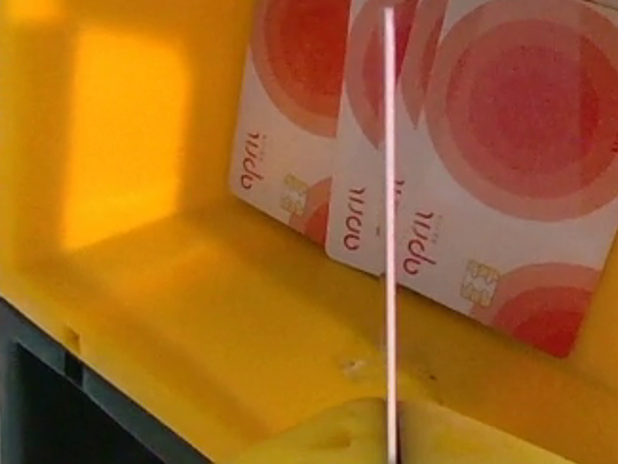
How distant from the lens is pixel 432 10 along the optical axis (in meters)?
0.17

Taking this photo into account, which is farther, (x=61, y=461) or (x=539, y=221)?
(x=61, y=461)

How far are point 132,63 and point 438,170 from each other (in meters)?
0.08

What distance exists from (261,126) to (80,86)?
5.7 centimetres

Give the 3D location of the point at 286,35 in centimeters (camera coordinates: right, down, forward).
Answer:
(-0.6, -5.5, 20.6)

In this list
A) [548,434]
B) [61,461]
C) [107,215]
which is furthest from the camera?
[61,461]

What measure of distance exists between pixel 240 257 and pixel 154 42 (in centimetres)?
6.2

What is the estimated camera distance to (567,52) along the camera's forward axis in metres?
0.16

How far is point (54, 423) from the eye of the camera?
22.4 centimetres

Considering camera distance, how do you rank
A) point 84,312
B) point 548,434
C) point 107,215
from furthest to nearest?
point 107,215 → point 84,312 → point 548,434

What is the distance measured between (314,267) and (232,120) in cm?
5.2

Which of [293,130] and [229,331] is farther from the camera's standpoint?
[293,130]

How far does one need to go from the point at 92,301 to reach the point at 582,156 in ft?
0.40

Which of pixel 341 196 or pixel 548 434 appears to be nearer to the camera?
pixel 548 434

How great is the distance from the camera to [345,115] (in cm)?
20.1

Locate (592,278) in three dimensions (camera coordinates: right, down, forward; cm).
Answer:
(6.7, 1.1, 17.3)

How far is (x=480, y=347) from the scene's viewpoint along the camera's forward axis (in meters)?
0.19

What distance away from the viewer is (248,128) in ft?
0.74

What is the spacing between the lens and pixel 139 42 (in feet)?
0.62

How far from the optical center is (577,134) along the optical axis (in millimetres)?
164

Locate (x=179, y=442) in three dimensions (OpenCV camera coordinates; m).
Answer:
(-0.028, 0.045, 0.170)

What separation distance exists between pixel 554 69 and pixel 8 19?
121 millimetres

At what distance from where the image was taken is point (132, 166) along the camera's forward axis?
20.5 centimetres
